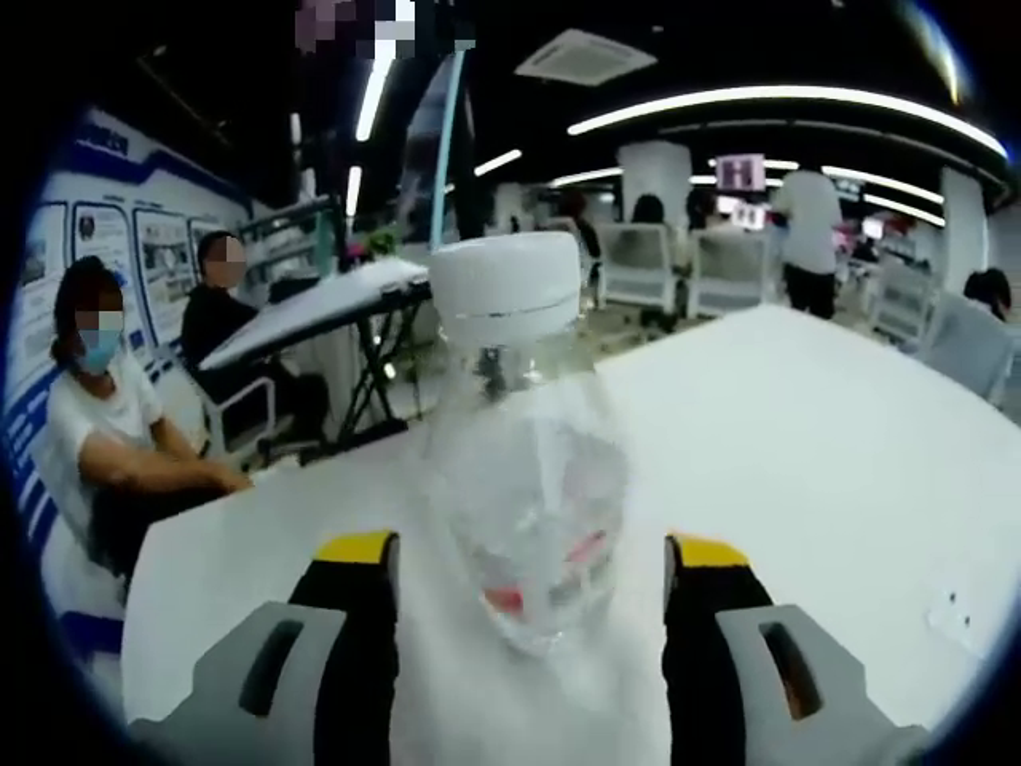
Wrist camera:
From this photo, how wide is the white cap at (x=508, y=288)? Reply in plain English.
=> Around 0.021 metres across.
